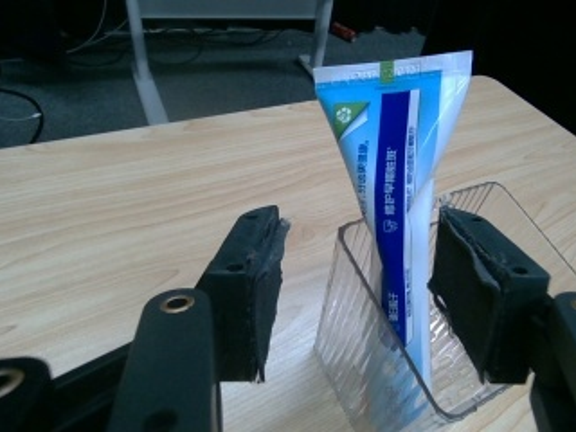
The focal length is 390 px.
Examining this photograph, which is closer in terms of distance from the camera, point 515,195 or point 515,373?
point 515,373

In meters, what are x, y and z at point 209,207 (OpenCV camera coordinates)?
(-0.064, -0.007, 0.333)

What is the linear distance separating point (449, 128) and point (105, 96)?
1.552 metres

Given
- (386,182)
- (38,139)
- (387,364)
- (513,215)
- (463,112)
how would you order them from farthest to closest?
(38,139)
(463,112)
(513,215)
(387,364)
(386,182)

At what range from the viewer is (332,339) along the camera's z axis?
21.7 cm

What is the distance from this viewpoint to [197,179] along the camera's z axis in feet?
1.161

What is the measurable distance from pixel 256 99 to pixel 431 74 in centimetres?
149.7

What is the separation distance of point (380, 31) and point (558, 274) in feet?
7.647

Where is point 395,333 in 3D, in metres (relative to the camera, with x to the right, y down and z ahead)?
(0.043, 0.047, 0.153)

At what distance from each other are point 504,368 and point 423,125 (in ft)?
0.284

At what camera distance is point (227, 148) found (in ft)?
1.266

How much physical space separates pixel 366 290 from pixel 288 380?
113 mm

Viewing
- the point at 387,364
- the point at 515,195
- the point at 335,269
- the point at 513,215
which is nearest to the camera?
the point at 387,364

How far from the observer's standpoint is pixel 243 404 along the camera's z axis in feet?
0.761

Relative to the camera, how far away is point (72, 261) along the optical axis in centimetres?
28.5

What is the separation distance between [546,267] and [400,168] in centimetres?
12.5

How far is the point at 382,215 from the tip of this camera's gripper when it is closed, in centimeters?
3.2

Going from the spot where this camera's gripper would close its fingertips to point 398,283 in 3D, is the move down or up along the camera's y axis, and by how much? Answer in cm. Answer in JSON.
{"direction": "down", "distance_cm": 1.9}

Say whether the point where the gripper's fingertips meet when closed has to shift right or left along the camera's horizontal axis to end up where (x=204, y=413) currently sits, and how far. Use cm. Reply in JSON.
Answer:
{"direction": "left", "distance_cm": 2.9}

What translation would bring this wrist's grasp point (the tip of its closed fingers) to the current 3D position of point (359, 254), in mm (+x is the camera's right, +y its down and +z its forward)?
(14, 10, 66)

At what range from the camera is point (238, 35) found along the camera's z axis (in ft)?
6.302

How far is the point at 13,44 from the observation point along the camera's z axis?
1.381m

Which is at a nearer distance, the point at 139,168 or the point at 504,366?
the point at 504,366

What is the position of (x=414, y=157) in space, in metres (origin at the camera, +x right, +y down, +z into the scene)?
(0.045, -0.021, 0.134)

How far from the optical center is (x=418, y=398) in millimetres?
146

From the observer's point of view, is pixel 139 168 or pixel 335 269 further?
pixel 139 168

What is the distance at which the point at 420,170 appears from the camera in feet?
0.444
